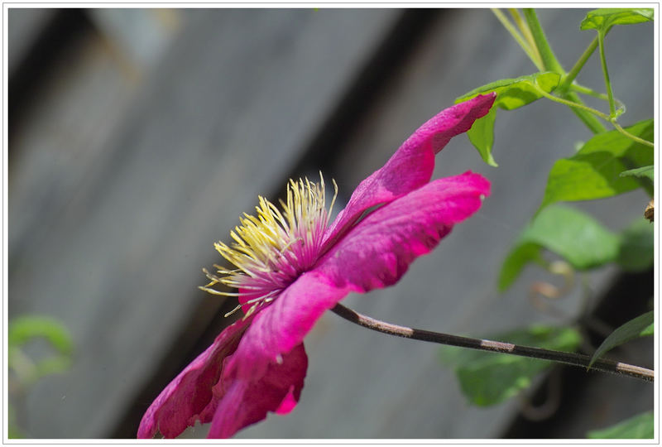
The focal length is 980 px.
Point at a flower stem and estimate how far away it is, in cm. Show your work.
Position in the image: (495, 346)
Edge pixels: (333, 311), (654, 376)
Span in the image = √((654 − 333)² + (376 − 311)²) = 328 px
Real span ≈ 7.4 cm
Depth = focal length × real span ÷ span in the image = 980 × 7.4 ÷ 328 = 22.1 cm
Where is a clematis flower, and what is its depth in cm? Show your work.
Position in the image: (314, 276)
Edge pixels: (140, 437), (492, 97)
Span in the image = √((492 − 140)² + (437 − 97)²) = 489 px
Real span ≈ 11.7 cm
Depth = focal length × real span ÷ span in the image = 980 × 11.7 ÷ 489 = 23.4 cm
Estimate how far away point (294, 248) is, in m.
0.269
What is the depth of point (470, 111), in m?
0.235
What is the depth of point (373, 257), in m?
0.220
